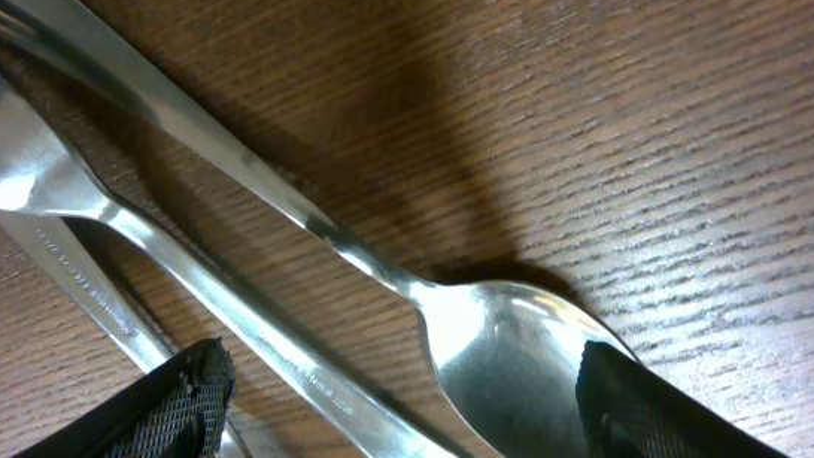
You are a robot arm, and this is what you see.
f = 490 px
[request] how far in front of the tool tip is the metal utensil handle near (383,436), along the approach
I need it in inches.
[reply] approximately 0.8 in
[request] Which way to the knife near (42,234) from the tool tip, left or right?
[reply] left
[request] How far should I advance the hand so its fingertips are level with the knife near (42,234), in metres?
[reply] approximately 0.027 m
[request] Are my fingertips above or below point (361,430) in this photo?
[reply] above
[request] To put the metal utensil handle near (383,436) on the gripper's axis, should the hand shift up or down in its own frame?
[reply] down
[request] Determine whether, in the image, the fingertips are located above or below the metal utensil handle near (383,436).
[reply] above
